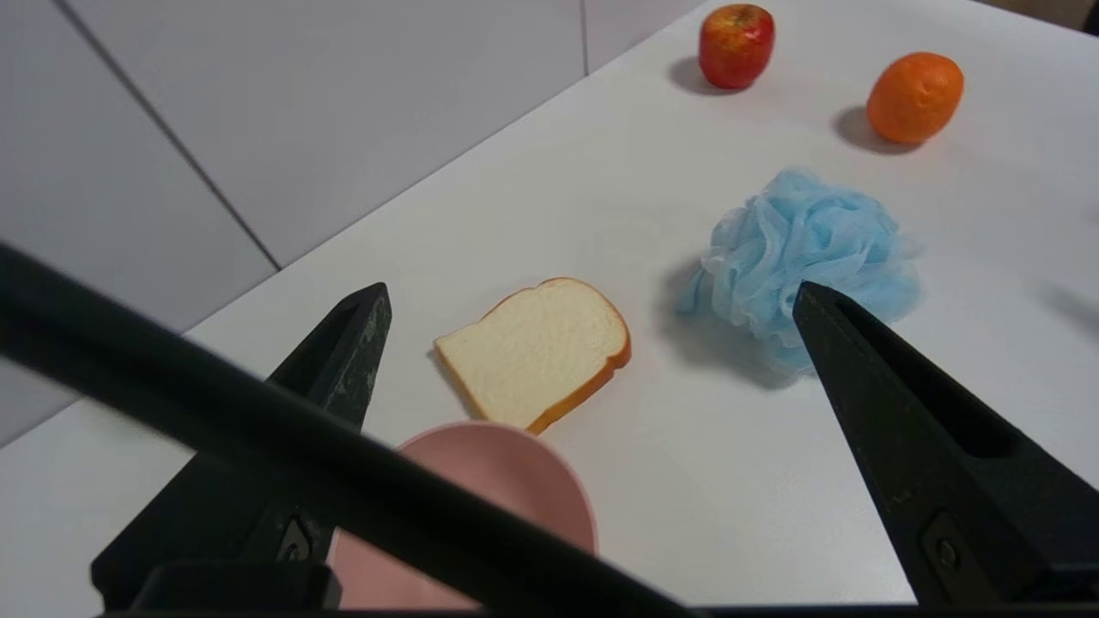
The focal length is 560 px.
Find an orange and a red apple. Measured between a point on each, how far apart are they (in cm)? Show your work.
Orange: pixel (913, 99), depth: about 48.4 cm
Red apple: pixel (738, 27), depth: about 55.5 cm
Difference in the image plane: about 16.5 cm
Depth difference = 55.5 - 48.4 = 7.1 cm
Straight-line distance = sqrt(difference in the image plane^2 + depth difference^2) = sqrt(16.5^2 + 7.1^2) = 18.0 cm
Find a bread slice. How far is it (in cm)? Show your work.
Location: (528, 361)
Opposite edges: (467, 399), (613, 307)
Apparent span = sqrt((613 - 467)^2 + (399 - 307)^2) = 173 px
True span: about 13.4 cm
Distance = focal length * true span / apparent span = 560 * 13.4 / 173 = 43.4 cm
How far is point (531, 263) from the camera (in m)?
0.502
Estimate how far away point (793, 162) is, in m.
0.536
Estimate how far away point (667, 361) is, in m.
0.431
